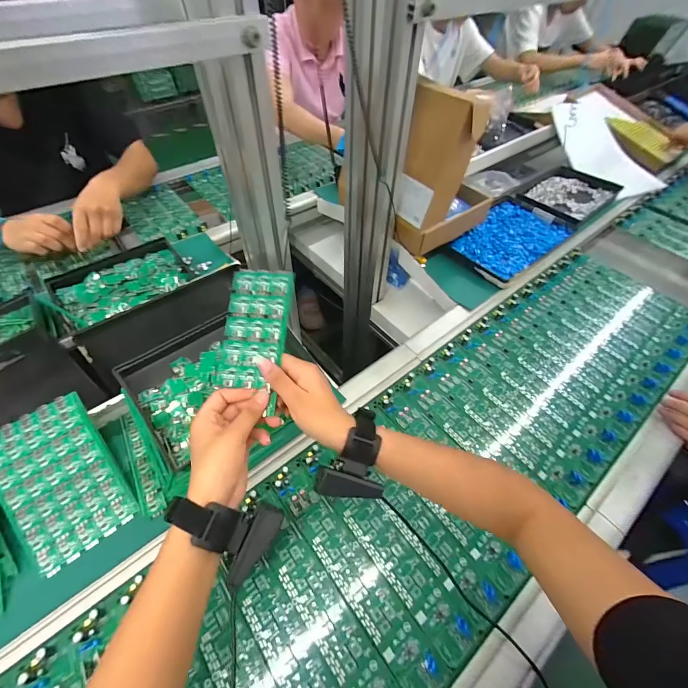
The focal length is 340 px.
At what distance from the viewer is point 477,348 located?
1.981 ft

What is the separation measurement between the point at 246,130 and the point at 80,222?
0.484 meters

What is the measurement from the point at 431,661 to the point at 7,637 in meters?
0.439

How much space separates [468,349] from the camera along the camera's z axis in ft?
1.971

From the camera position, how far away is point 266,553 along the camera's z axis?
410 mm

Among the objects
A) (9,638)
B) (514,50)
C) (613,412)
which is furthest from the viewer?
(514,50)

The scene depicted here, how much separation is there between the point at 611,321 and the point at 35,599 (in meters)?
0.951

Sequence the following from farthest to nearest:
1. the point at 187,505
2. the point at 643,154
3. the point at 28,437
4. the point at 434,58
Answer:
the point at 434,58 → the point at 643,154 → the point at 28,437 → the point at 187,505

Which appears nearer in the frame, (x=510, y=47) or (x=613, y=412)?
(x=613, y=412)

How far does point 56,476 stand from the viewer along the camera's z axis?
420 millimetres

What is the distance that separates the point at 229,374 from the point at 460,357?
38.7 cm

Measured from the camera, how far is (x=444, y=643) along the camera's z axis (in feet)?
1.185

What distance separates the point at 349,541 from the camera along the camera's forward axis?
0.420 metres

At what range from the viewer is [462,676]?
13.71 inches

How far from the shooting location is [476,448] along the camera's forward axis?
491mm

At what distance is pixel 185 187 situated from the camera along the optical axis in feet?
3.120

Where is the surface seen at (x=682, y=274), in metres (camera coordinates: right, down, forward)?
(0.806, -0.165, 0.815)

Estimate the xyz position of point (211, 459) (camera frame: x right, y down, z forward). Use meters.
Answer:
(-0.121, 0.106, 0.313)

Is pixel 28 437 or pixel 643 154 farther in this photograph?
pixel 643 154

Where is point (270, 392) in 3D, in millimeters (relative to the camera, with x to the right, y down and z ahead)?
(-76, 50, 355)

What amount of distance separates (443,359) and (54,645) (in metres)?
0.594

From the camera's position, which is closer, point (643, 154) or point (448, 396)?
point (448, 396)

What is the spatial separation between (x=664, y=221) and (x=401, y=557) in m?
1.096
